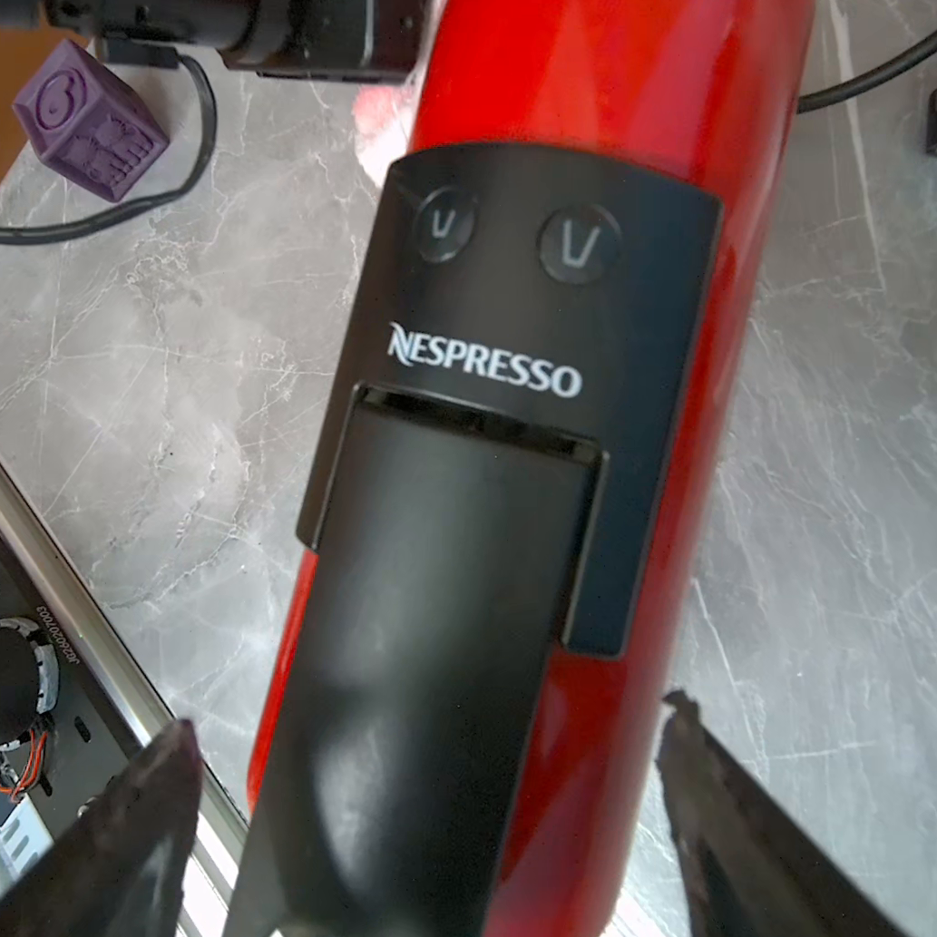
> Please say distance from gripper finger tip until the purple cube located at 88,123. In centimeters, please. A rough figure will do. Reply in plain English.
It's 40 cm.
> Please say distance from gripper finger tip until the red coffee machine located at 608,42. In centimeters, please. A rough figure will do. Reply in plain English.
It's 11 cm.
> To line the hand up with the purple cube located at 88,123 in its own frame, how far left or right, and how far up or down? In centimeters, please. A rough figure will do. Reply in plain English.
The gripper should go 21 cm left and 6 cm up.
